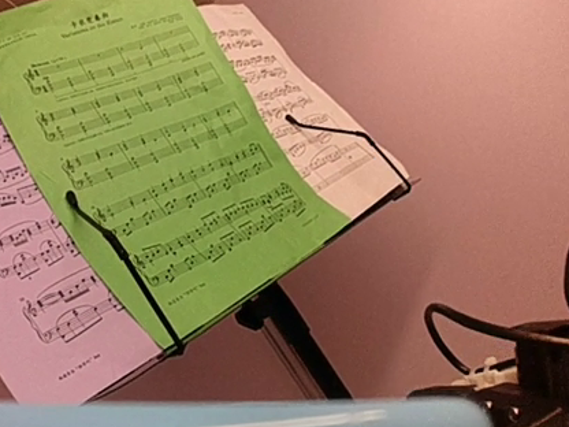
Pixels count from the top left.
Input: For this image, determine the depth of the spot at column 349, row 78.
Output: 73 centimeters or so.
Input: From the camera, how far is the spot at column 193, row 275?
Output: That's 28 centimeters.
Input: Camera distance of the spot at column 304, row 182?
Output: The depth is 40 centimeters.
